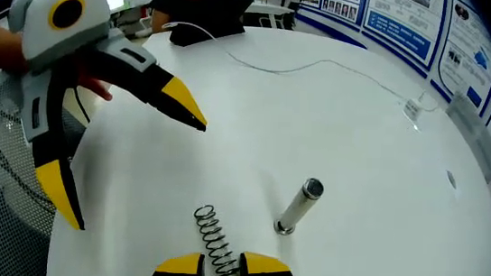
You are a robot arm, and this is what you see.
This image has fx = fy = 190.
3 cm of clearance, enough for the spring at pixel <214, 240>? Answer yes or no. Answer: Yes.
